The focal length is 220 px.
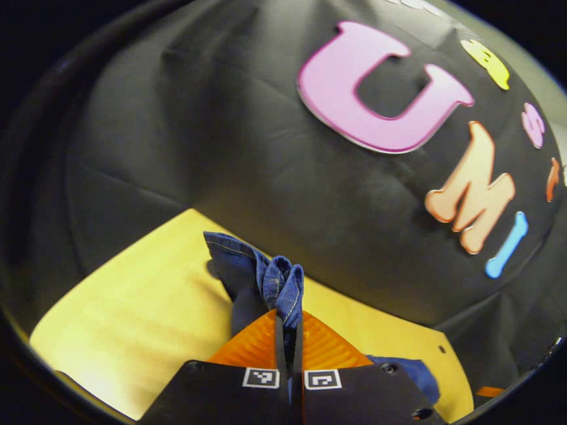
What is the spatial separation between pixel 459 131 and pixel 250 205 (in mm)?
473

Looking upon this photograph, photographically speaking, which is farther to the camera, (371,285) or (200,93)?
(371,285)

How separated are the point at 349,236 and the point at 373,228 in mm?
56

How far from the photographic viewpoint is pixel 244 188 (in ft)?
1.383

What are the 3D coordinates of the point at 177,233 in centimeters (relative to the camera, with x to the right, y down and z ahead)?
(-21.6, 4.6, 39.0)

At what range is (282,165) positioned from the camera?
0.391 metres

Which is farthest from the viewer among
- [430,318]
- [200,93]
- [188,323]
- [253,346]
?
[430,318]

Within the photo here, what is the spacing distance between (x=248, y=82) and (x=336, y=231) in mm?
385

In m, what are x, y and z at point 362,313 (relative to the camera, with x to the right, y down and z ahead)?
(0.196, 0.288, 0.445)

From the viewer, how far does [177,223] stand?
1.372 feet

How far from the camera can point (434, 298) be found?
0.413 m

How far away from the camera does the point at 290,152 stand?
37.8cm

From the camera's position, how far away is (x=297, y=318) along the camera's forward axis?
0.110 metres

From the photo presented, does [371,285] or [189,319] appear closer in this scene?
[189,319]

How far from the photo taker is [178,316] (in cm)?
22.6

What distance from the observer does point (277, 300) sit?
11.9 cm

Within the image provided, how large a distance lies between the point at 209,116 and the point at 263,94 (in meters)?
0.113

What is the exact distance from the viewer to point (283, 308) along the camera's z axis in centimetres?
11.4

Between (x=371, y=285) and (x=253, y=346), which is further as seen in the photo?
(x=371, y=285)

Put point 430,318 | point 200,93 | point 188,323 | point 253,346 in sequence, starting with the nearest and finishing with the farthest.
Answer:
point 253,346 → point 188,323 → point 200,93 → point 430,318

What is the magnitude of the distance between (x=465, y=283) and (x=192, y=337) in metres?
0.622

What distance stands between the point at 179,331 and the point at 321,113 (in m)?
0.444

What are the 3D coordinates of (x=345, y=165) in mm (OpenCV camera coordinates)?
(115, -102, 374)
